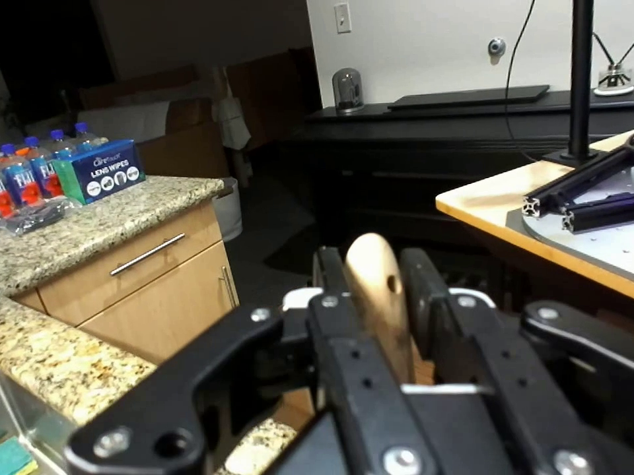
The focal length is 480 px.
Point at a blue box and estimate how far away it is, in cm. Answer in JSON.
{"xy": [102, 170], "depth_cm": 122.4}
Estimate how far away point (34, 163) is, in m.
1.23
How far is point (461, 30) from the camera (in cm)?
174.6
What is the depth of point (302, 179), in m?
3.65
